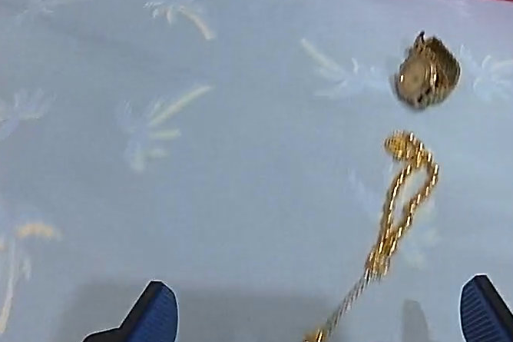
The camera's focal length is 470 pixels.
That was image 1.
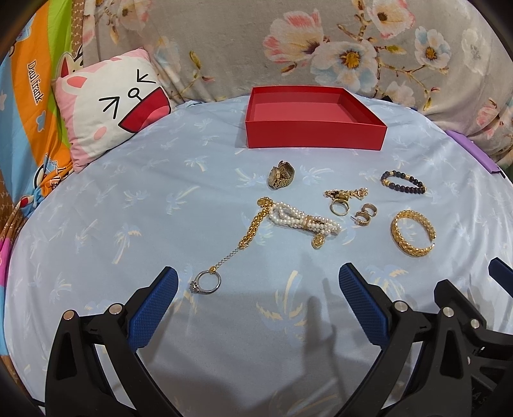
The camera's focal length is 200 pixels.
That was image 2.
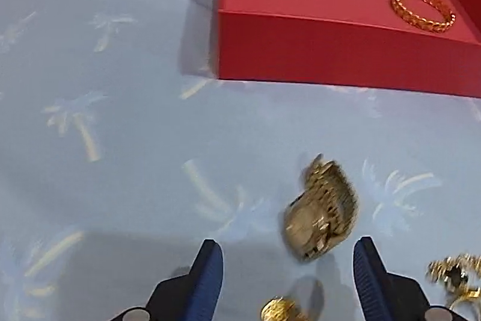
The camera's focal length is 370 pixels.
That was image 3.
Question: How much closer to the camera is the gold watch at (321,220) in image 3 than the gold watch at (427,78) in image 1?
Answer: 0.061 m

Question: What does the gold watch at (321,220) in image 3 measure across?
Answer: About 0.029 m

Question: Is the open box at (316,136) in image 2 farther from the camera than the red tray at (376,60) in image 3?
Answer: Yes

